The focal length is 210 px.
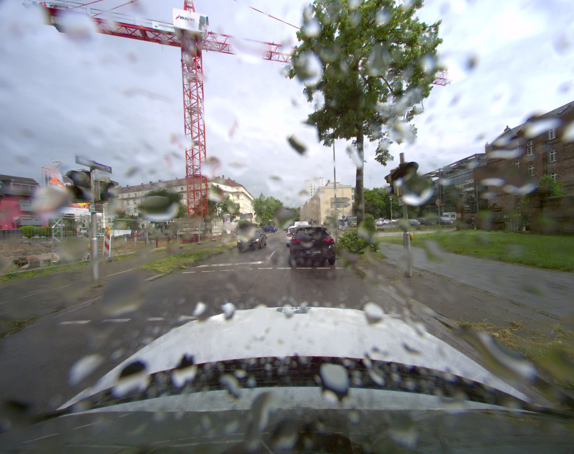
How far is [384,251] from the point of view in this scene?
10.0 metres

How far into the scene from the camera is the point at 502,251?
7339mm

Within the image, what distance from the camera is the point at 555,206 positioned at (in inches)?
487

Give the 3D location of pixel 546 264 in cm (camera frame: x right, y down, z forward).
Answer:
(659, 98, 554)

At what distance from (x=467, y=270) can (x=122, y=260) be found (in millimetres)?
13714

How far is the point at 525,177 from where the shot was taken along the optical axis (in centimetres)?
4218

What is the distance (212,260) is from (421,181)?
31.5 feet

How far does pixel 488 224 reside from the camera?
17.4m

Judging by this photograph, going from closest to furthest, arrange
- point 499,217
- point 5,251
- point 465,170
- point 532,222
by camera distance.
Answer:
point 532,222, point 499,217, point 5,251, point 465,170

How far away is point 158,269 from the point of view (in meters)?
8.09

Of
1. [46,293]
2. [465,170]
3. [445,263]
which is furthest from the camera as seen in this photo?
[465,170]

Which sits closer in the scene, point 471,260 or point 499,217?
point 471,260

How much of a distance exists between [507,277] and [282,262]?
6.14 meters

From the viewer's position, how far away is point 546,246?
7.57 metres

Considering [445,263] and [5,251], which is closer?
[445,263]

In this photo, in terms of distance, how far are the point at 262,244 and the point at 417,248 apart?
380 inches

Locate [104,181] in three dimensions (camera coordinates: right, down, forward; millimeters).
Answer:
(-5213, -1211, 6002)

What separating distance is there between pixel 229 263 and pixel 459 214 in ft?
68.4

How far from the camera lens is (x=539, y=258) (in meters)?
6.01

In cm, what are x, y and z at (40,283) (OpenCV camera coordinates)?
(-712, 162, 610)

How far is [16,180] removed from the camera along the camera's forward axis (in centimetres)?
4513

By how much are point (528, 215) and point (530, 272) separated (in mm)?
14091

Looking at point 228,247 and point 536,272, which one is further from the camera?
point 228,247
